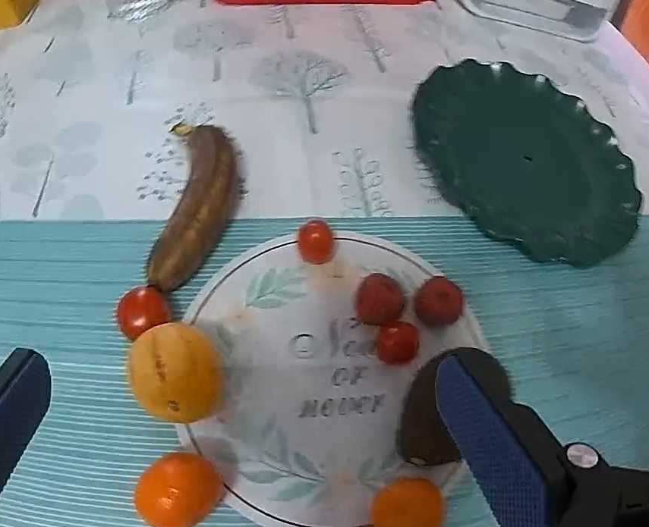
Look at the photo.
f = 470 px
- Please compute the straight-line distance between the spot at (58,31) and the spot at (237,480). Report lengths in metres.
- 0.519 metres
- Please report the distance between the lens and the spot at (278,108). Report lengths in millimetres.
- 400 millimetres
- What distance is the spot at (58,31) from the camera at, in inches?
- 17.3 inches
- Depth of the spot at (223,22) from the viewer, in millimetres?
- 469 millimetres
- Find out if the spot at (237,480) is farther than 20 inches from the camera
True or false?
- false
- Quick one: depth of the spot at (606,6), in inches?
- 19.6 inches
